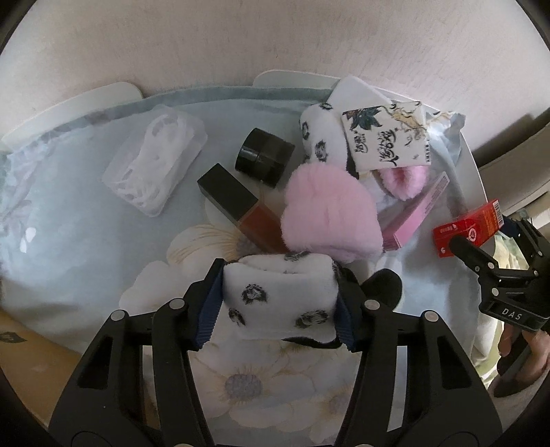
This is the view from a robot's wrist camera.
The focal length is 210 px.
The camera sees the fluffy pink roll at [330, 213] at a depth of five inches.
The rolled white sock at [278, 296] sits three inches from the camera.
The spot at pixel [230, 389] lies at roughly five inches from the camera.
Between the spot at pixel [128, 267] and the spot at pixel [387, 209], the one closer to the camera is the spot at pixel [128, 267].
